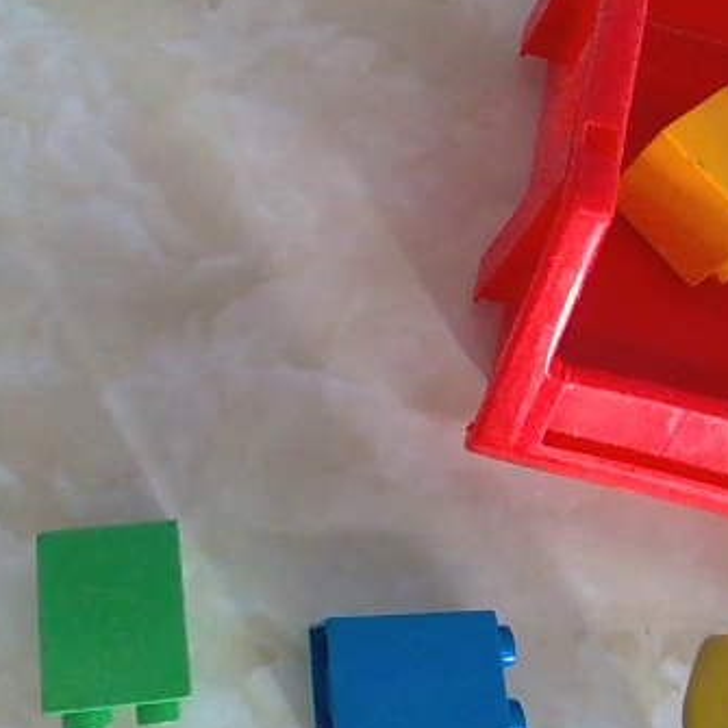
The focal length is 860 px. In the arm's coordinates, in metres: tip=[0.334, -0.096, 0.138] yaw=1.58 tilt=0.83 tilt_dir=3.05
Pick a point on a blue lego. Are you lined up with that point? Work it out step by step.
Blue lego: at (416, 689)
Where the gripper would land if lowered vertically: (204, 684)
Error right in the picture ~ 0.044 m
Error up in the picture ~ -0.001 m
Picture right, in the arm's axes = (cos(yaw), sin(yaw)) = (cos(1.58), sin(1.58)) = (-0.009, 1.000)
Picture up, in the arm's axes = (-sin(yaw), cos(yaw)) = (-1.000, -0.009)
Move = error right * picture right + error up * picture up = 0.044 * (-0.009, 1.000) + (-0.001) * (-1.000, -0.009) = (0.001, 0.044) m
Target = tip + move = (0.334, -0.096) + (0.001, 0.044) = (0.335, -0.052) m
Distance to move = sqrt(0.001**2 + 0.044**2) = 0.044 m
Lined up (within 0.02 m)? 0.044 >= 0.02, so no
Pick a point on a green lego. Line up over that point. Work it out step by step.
Green lego: at (114, 620)
Where the gripper would land if lowered vertically: (204, 684)
Error right in the picture ~ -0.021 m
Error up in the picture ~ 0.012 m
Picture right, in the arm's axes = (cos(yaw), sin(yaw)) = (cos(1.58), sin(1.58)) = (-0.009, 1.000)
Picture up, in the arm's axes = (-sin(yaw), cos(yaw)) = (-1.000, -0.009)
Move = error right * picture right + error up * picture up = -0.021 * (-0.009, 1.000) + 0.012 * (-1.000, -0.009) = (-0.012, -0.021) m
Target = tip + move = (0.334, -0.096) + (-0.012, -0.021) = (0.322, -0.117) m
Distance to move = sqrt((-0.012)**2 + (-0.021)**2) = 0.024 m
Lined up before moving (within 0.02 m)? 0.024 >= 0.02, so no
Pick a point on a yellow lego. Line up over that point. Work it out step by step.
Yellow lego: at (718, 181)
Where the gripper would land if lowered vertically: (204, 684)
Error right in the picture ~ 0.132 m
Error up in the picture ~ 0.125 m
Picture right, in the arm's axes = (cos(yaw), sin(yaw)) = (cos(1.58), sin(1.58)) = (-0.009, 1.000)
Picture up, in the arm's axes = (-sin(yaw), cos(yaw)) = (-1.000, -0.009)
Move = error right * picture right + error up * picture up = 0.132 * (-0.009, 1.000) + 0.125 * (-1.000, -0.009) = (-0.126, 0.131) m
Target = tip + move = (0.334, -0.096) + (-0.126, 0.131) = (0.208, 0.035) m
Distance to move = sqrt((-0.126)**2 + 0.131**2) = 0.182 m
Lined up before moving (within 0.02 m)? 0.182 >= 0.02, so no
